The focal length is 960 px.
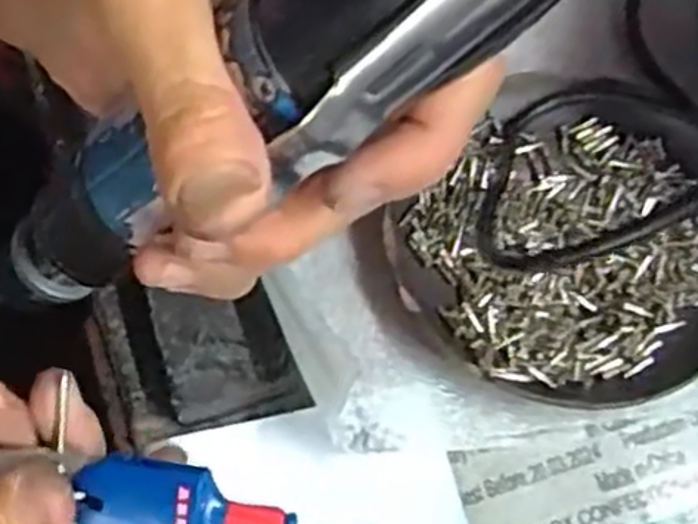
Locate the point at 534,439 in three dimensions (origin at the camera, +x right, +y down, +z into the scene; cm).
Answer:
(5.9, 5.6, 31.2)

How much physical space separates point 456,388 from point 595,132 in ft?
0.342

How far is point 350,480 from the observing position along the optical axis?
304 millimetres

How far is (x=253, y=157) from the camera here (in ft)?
0.588

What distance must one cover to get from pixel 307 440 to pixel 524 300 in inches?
3.26

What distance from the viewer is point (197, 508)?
0.244 meters

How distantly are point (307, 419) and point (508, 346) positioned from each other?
0.068 meters

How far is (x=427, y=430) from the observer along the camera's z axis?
308 millimetres

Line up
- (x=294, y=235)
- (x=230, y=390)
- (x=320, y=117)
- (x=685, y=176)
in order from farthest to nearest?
1. (x=685, y=176)
2. (x=230, y=390)
3. (x=294, y=235)
4. (x=320, y=117)

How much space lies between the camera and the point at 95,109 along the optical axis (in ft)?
0.816

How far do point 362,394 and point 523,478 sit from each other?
0.186 feet

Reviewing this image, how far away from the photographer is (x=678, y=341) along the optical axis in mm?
314

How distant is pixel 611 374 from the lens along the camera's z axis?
0.307 meters

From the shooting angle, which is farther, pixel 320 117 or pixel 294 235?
pixel 294 235

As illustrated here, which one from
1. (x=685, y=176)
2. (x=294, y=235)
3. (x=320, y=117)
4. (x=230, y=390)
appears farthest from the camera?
(x=685, y=176)

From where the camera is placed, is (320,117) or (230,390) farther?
(230,390)

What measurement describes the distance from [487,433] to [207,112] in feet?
0.564

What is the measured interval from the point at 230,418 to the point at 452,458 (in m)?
0.072

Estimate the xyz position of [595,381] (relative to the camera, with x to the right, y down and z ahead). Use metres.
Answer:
(0.075, 0.037, 0.305)

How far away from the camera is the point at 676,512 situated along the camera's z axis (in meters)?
0.306

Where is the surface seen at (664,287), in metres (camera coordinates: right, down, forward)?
(0.102, 0.008, 0.323)

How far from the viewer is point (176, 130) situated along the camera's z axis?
7.00 inches

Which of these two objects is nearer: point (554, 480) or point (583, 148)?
point (554, 480)
